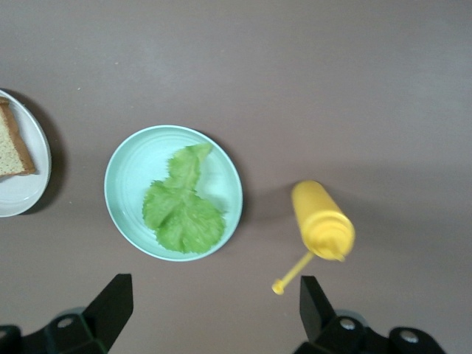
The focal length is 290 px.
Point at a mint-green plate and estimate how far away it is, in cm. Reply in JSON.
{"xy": [138, 162], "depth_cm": 41.3}
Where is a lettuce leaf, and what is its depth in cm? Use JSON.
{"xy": [187, 224], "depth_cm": 41.5}
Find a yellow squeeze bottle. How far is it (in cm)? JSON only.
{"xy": [327, 230], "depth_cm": 25.7}
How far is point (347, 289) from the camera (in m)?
0.429
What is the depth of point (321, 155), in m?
0.388
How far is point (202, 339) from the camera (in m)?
0.482
